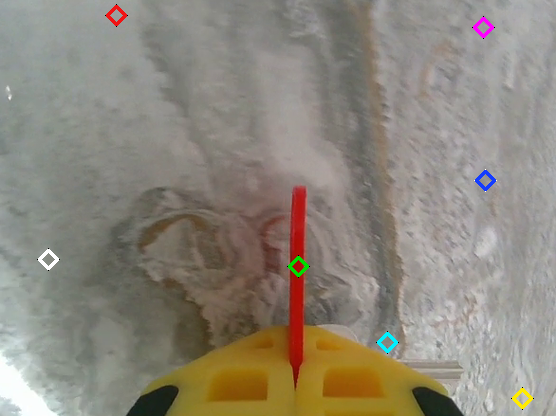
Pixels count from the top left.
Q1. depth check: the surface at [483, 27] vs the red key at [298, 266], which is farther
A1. the surface at [483, 27]

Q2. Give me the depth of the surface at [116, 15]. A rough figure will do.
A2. approx. 7 centimeters

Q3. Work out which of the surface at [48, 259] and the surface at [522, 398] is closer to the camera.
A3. the surface at [48, 259]

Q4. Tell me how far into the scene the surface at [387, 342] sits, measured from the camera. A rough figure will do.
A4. approx. 12 centimeters

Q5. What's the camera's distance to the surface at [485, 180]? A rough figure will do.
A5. approx. 11 centimeters

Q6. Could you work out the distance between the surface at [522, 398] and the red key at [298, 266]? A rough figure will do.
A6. approx. 17 centimeters

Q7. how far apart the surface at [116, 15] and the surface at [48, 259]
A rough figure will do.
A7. approx. 5 centimeters

